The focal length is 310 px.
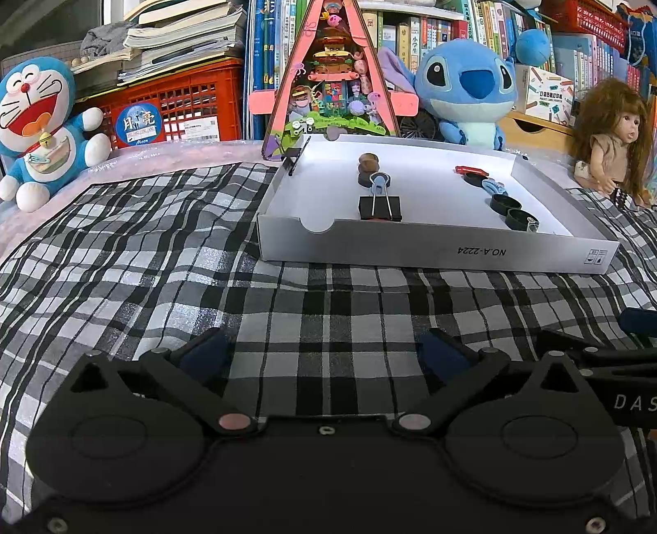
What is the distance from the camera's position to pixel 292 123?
1.175ft

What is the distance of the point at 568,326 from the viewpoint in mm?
147

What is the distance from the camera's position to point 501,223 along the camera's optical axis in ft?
0.811

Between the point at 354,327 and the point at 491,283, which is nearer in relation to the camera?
the point at 354,327

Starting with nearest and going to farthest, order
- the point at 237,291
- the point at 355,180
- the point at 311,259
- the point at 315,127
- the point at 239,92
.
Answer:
the point at 237,291
the point at 311,259
the point at 355,180
the point at 315,127
the point at 239,92

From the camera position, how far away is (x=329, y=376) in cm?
13.2

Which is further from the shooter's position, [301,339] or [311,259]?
[311,259]

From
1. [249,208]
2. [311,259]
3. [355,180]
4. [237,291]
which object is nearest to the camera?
[237,291]

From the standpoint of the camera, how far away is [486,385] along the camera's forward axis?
0.069 m

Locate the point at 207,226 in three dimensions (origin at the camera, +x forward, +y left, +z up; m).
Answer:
(0.219, 0.090, 0.025)

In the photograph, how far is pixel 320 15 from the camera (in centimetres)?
27.2

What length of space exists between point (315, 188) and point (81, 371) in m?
0.245

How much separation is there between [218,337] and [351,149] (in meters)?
0.296

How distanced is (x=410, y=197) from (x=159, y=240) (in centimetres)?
22.3

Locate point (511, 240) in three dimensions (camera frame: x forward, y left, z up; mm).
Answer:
(176, -123, 12)

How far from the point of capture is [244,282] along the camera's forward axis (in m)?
0.176

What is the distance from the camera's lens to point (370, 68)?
30.6cm

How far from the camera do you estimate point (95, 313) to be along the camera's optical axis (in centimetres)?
15.1

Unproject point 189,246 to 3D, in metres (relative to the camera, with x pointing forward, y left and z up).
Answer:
(0.203, 0.097, 0.009)

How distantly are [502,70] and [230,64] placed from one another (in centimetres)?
37.0

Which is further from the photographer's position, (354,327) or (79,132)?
(79,132)

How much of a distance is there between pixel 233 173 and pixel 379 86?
0.649ft

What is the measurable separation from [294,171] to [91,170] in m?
0.360
